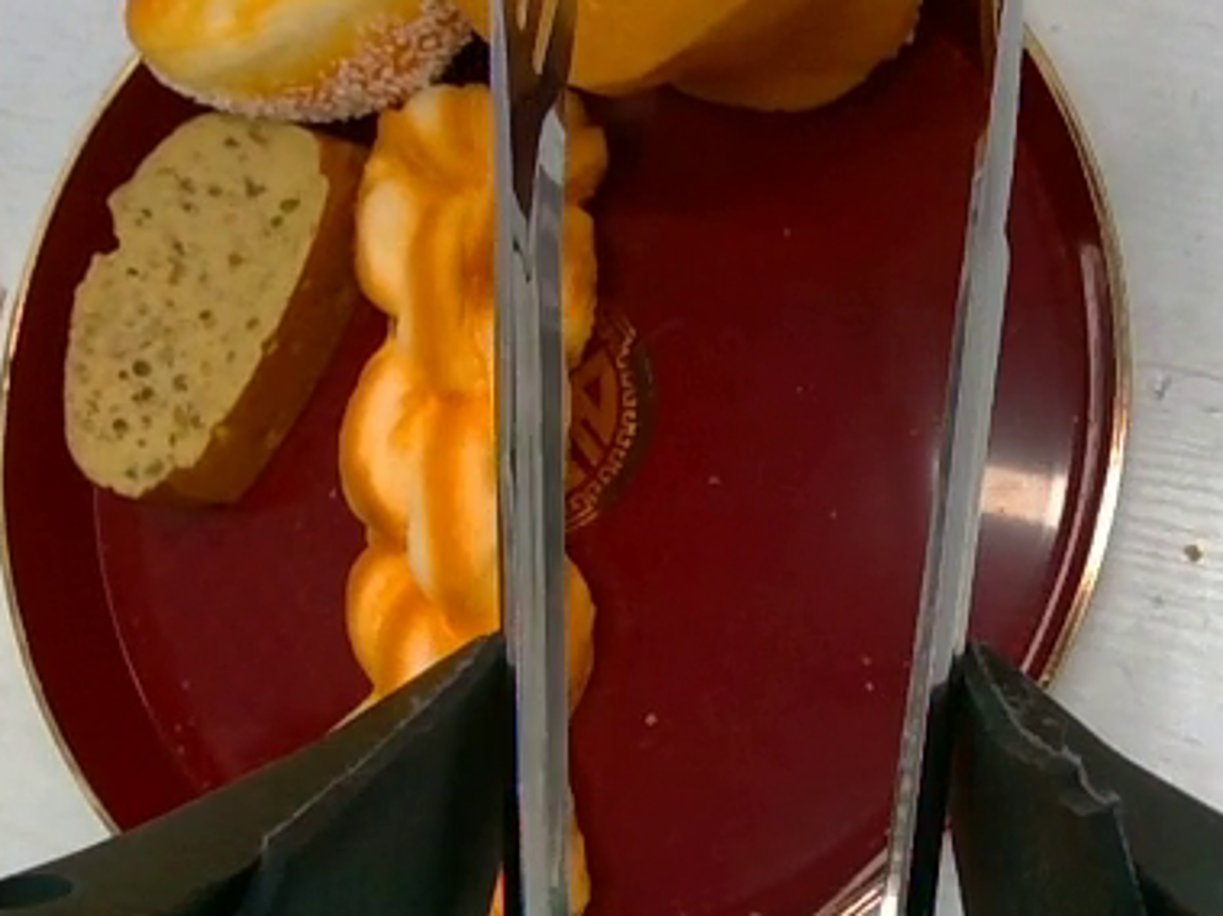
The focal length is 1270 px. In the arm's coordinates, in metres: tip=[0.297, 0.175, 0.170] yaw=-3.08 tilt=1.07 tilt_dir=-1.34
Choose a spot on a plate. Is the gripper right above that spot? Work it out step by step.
Plate: pixel (779, 253)
Going straight down, the gripper lands at: (947, 701)
Error right in the image ≈ -0.039 m
Error up in the image ≈ 0.111 m
Image right, in the arm's axes = (cos(yaw), sin(yaw)) = (cos(-3.08), sin(-3.08)) = (-0.998, -0.062)
Image up, in the arm's axes = (-sin(yaw), cos(yaw)) = (0.062, -0.998)
Move = error right × image right + error up × image up = -0.039 × (-0.998, -0.062) + 0.111 × (0.062, -0.998) = (0.046, -0.108) m
New position = tip + move = (0.297, 0.175) + (0.046, -0.108) = (0.343, 0.067) m
Length of the move = √(0.046² + (-0.108)²) = 0.117 m
Lined up (within 0.02 m)? 0.117 ≥ 0.02, so no
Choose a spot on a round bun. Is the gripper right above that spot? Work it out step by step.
Round bun: pixel (292, 4)
Going straight down, the gripper lands at: (947, 701)
Error right in the image ≈ -0.143 m
Error up in the image ≈ 0.163 m
Image right, in the arm's axes = (cos(yaw), sin(yaw)) = (cos(-3.08), sin(-3.08)) = (-0.998, -0.062)
Image up, in the arm's axes = (-sin(yaw), cos(yaw)) = (0.062, -0.998)
Move = error right × image right + error up × image up = -0.143 × (-0.998, -0.062) + 0.163 × (0.062, -0.998) = (0.153, -0.154) m
New position = tip + move = (0.297, 0.175) + (0.153, -0.154) = (0.450, 0.021) m
Length of the move = √(0.153² + (-0.154)²) = 0.217 m
Lined up (within 0.02 m)? 0.217 ≥ 0.02, so no
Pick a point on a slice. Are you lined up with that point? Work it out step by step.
Slice: pixel (208, 327)
Going straight down, the gripper lands at: (947, 701)
Error right in the image ≈ -0.189 m
Error up in the image ≈ 0.098 m
Image right, in the arm's axes = (cos(yaw), sin(yaw)) = (cos(-3.08), sin(-3.08)) = (-0.998, -0.062)
Image up, in the arm's axes = (-sin(yaw), cos(yaw)) = (0.062, -0.998)
Move = error right × image right + error up × image up = -0.189 × (-0.998, -0.062) + 0.098 × (0.062, -0.998) = (0.195, -0.086) m
New position = tip + move = (0.297, 0.175) + (0.195, -0.086) = (0.492, 0.089) m
Length of the move = √(0.195² + (-0.086)²) = 0.213 m
Lined up (within 0.02 m)? 0.213 ≥ 0.02, so no
